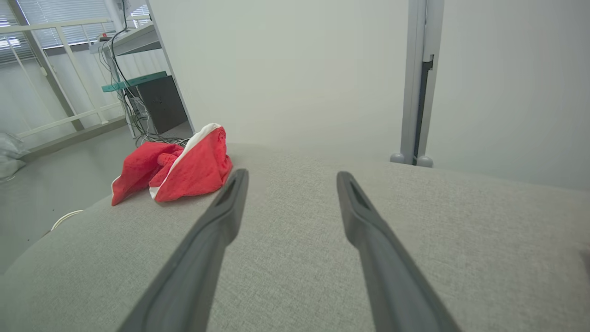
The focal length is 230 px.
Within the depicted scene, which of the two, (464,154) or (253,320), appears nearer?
(253,320)

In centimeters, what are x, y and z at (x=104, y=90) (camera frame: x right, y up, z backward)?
(-175.2, 67.9, -204.4)

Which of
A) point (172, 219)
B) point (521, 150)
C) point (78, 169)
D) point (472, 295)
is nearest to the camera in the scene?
point (472, 295)

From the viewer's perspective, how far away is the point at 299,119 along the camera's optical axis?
2.603ft

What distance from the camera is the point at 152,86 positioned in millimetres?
2145

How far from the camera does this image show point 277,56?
0.72 metres

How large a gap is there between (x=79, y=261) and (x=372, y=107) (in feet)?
2.23

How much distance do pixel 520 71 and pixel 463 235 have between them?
0.44 meters

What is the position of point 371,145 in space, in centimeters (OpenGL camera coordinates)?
(24.2, 5.6, -69.5)

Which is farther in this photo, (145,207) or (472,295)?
(145,207)

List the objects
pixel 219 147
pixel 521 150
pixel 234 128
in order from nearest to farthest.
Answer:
pixel 219 147 → pixel 521 150 → pixel 234 128

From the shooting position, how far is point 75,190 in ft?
6.63

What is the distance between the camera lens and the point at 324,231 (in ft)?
0.85

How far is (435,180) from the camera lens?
327 millimetres

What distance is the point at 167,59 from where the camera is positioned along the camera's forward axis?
1057mm

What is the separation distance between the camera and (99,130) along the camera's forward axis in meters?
2.25

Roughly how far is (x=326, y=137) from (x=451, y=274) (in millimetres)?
605

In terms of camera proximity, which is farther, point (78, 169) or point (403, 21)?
point (78, 169)

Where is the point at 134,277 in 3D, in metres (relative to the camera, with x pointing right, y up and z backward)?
(-0.176, -0.127, -0.244)

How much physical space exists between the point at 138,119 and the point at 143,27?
4.428ft

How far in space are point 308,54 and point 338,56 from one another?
94mm

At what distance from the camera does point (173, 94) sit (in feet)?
7.66

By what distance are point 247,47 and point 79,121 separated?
98.17 inches
